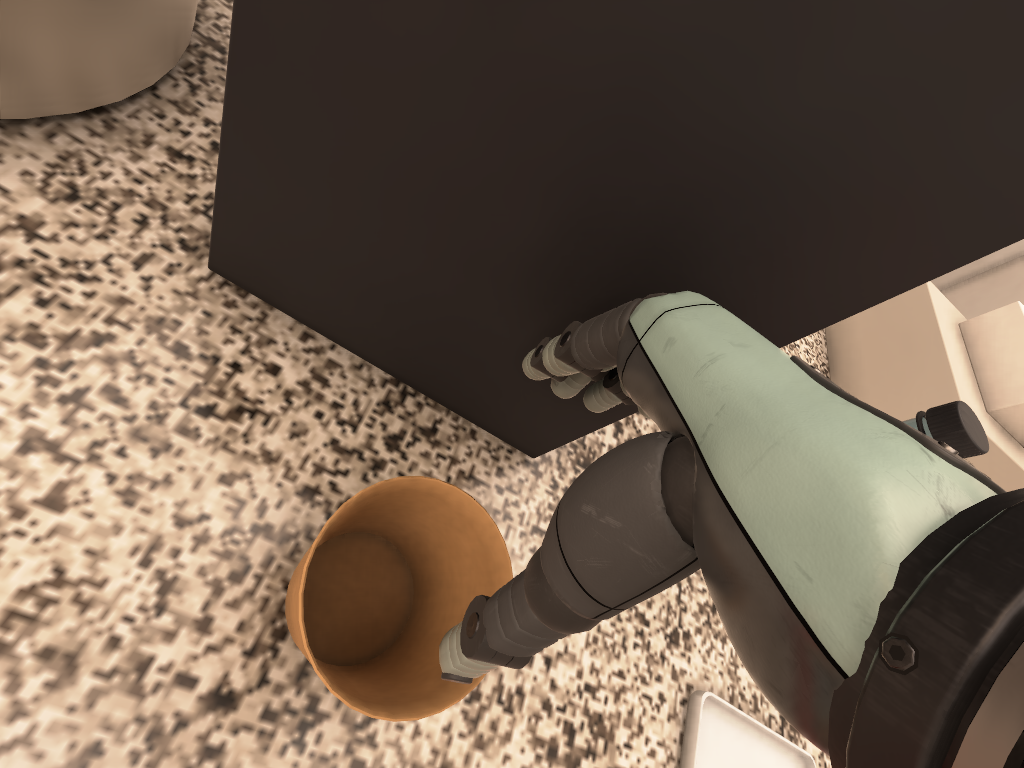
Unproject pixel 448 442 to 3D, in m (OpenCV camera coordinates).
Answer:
(-0.042, 0.039, 0.329)

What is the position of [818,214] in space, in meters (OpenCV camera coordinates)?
(0.101, -0.056, 0.164)

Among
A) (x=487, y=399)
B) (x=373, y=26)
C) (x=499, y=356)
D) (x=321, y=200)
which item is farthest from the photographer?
(x=487, y=399)

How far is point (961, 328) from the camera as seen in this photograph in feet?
2.049

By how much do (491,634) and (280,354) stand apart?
222 millimetres

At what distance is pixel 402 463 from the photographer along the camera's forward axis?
30.7 centimetres

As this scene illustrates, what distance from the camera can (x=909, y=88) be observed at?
131 millimetres

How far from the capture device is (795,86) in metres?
0.138

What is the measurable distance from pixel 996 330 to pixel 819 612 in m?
0.757

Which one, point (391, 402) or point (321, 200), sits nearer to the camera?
point (321, 200)

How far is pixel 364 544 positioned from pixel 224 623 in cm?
7.1

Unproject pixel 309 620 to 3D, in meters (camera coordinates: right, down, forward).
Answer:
(-0.101, 0.118, 0.247)

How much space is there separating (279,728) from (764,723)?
0.357m

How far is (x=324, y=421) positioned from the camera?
0.955ft

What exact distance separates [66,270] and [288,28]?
0.603 ft

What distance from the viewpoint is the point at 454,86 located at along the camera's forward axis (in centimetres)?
16.4

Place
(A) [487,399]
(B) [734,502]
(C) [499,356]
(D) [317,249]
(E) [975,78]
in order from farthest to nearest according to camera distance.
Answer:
(A) [487,399] → (C) [499,356] → (D) [317,249] → (E) [975,78] → (B) [734,502]

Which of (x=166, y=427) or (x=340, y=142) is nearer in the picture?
(x=340, y=142)

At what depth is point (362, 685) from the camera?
21.1 cm

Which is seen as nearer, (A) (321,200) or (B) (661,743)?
(A) (321,200)

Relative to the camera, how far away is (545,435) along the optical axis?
0.328 meters

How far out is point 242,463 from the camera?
260mm

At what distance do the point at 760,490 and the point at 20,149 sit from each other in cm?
37.4
